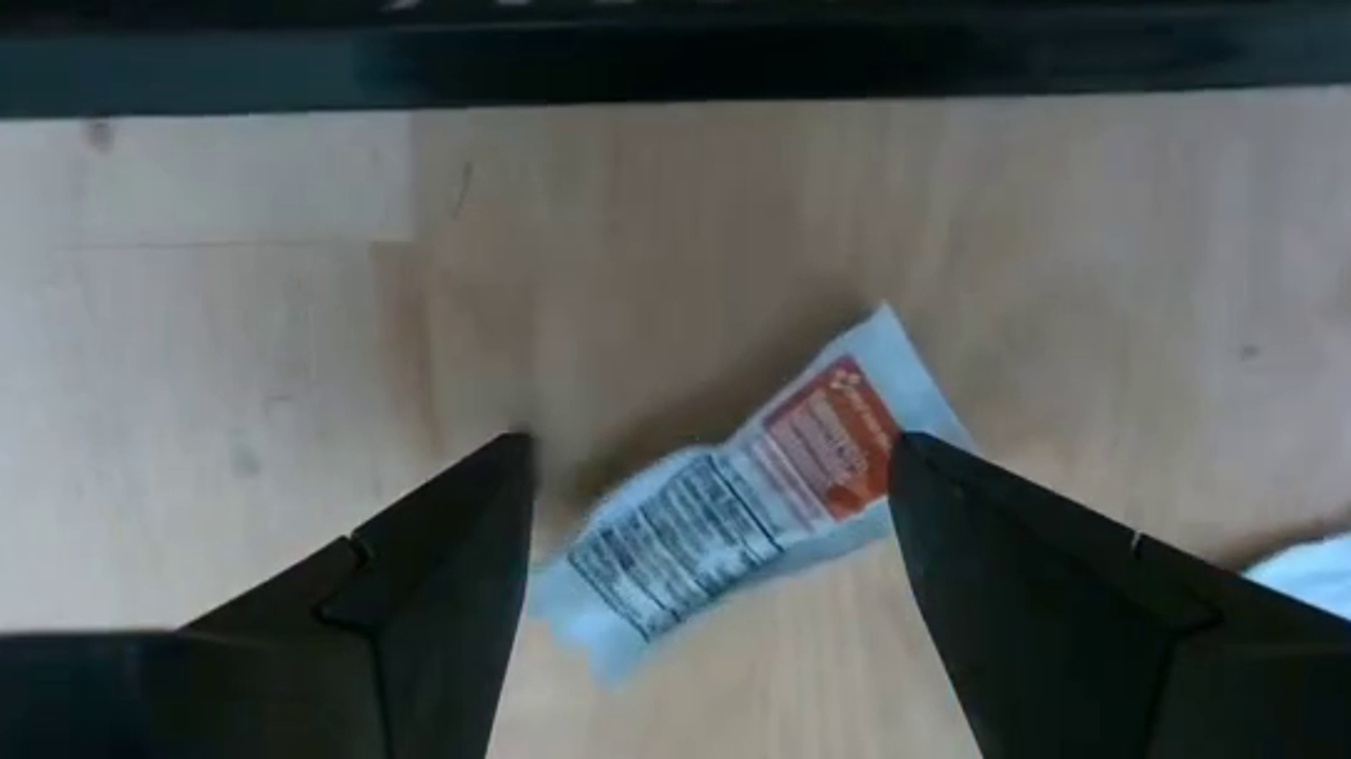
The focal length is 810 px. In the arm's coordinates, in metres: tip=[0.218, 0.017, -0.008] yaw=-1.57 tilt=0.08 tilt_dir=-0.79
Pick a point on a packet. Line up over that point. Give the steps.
Packet: pixel (757, 506)
Going straight down, the gripper lands at: (708, 459)
Gap right in the image ≈ 0.006 m
Gap up in the image ≈ -0.006 m
Image right, in the arm's axes = (cos(yaw), sin(yaw)) = (cos(-1.57), sin(-1.57)) = (0.001, -1.000)
Image up, in the arm's axes = (-sin(yaw), cos(yaw)) = (1.000, 0.001)
Move = gap right * image right + gap up * image up = 0.006 * (0.001, -1.000) + (-0.006) * (1.000, 0.001) = (-0.006, -0.006) m
Goal = tip + move = (0.218, 0.017) + (-0.006, -0.006) = (0.212, 0.011) m
Length of the move = sqrt((-0.006)^2 + (-0.006)^2) = 0.008 m
Lined up already (within 0.02 m)? 0.008 < 0.02, so yes
